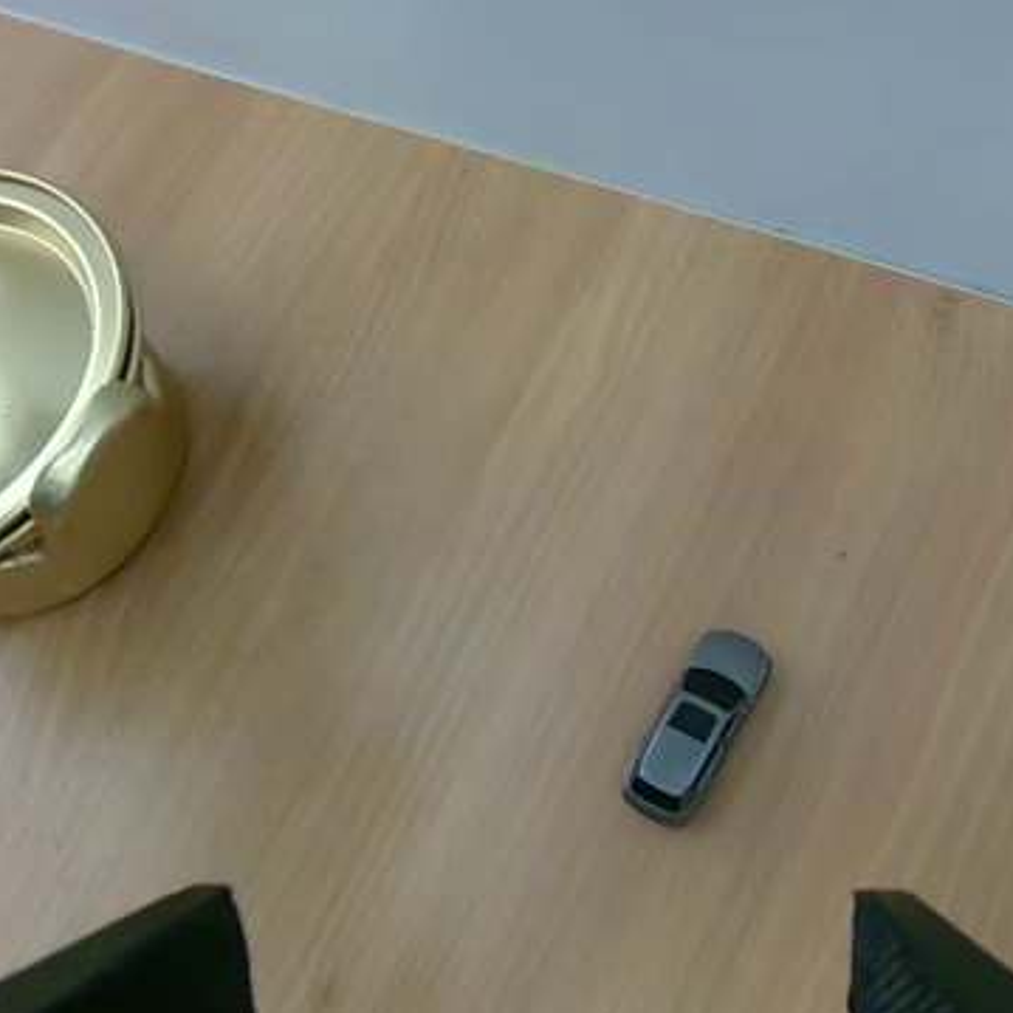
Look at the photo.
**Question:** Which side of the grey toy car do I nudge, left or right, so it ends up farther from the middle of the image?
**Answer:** left

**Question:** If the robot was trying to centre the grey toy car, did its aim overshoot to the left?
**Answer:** yes

